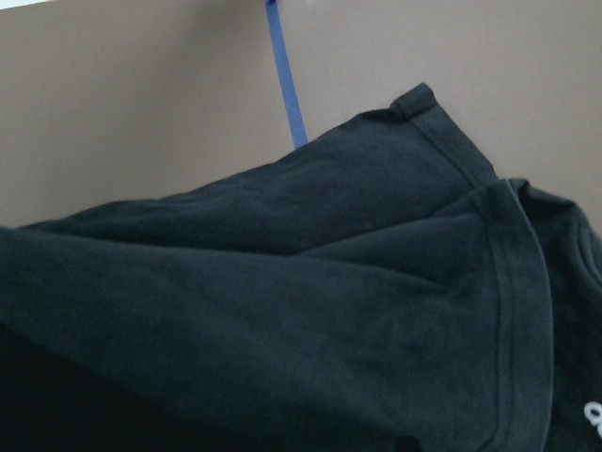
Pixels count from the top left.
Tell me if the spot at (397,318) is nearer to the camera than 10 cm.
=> Nope.
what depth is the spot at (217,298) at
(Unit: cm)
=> ~20.3 cm.
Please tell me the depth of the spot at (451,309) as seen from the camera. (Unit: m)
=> ~0.226 m.
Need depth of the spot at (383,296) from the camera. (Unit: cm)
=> ~22.6 cm.
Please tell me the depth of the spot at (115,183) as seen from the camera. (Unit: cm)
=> ~29.7 cm.
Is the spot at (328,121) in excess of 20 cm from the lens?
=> Yep.
